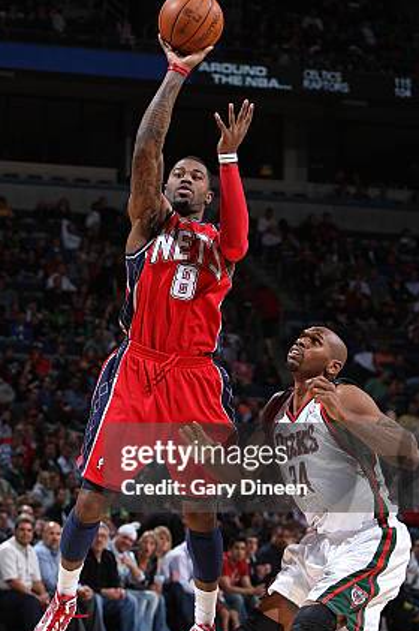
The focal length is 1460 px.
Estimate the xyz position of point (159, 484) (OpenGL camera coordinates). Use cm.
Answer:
(-33, -113, -971)

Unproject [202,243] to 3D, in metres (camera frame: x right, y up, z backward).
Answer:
(-0.03, 0.34, -6.97)

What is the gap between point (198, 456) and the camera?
6892 mm

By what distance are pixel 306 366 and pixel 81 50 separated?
18320 millimetres

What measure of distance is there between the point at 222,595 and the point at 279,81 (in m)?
13.0

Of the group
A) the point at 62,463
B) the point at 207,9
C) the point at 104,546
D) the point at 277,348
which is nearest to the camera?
the point at 207,9

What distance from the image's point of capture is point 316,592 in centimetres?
679

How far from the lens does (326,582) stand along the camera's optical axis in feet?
22.3

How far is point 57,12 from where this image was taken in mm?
24972

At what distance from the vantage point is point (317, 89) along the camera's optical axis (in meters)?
25.9

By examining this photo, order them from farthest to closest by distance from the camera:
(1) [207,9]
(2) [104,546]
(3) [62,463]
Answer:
(3) [62,463] > (2) [104,546] > (1) [207,9]

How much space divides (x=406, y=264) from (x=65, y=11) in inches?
300

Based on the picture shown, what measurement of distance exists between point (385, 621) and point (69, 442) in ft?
13.6

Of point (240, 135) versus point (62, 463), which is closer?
point (240, 135)

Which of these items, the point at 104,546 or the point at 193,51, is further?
the point at 104,546

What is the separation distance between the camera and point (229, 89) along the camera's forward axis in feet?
83.3

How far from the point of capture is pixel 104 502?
22.7 feet

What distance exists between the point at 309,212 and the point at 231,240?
20285mm

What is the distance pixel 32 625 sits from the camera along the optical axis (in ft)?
43.1

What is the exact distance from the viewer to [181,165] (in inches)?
278

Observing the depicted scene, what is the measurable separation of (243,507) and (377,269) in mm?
11535

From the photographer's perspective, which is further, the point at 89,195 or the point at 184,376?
the point at 89,195

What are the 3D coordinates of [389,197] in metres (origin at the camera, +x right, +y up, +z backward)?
(3.55, 2.33, -28.81)
